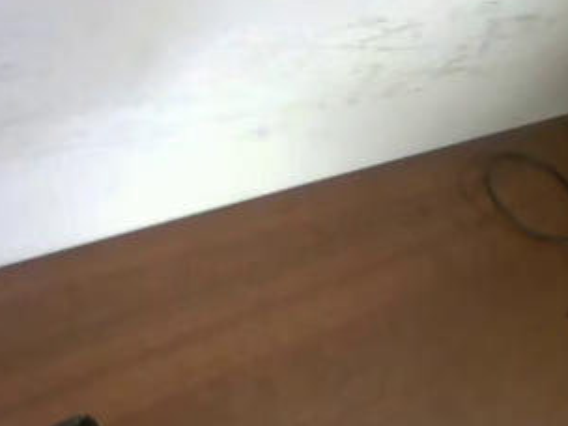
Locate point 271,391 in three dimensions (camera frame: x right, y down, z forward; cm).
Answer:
(-0.8, 14.6, 50.3)

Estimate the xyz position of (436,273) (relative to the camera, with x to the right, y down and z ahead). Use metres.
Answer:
(0.155, 0.062, 0.601)

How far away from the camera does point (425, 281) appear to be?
0.594 metres

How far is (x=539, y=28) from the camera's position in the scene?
0.588m

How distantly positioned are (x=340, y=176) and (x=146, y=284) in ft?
0.755

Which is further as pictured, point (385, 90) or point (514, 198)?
point (514, 198)

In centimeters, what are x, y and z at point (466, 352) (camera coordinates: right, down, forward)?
(17.3, 13.3, 55.4)

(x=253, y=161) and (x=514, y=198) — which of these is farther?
(x=514, y=198)

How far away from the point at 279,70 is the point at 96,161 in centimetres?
14.9

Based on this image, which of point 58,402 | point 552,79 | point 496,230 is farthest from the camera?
point 552,79

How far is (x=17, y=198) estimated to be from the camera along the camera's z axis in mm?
474

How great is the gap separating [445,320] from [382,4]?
0.297 meters

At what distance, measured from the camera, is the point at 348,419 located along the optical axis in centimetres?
49.9

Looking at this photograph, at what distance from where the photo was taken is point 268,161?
22.54 inches

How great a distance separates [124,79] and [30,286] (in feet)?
0.658

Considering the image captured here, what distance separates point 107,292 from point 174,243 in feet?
0.233

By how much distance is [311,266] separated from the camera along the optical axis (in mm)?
581

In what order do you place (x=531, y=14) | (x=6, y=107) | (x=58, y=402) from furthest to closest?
(x=531, y=14) → (x=58, y=402) → (x=6, y=107)

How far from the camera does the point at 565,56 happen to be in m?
0.663

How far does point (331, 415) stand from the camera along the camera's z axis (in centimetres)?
49.9

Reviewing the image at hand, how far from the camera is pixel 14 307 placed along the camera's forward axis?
511 mm

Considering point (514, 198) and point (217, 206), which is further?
point (514, 198)

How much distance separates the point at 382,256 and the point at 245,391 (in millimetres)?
192
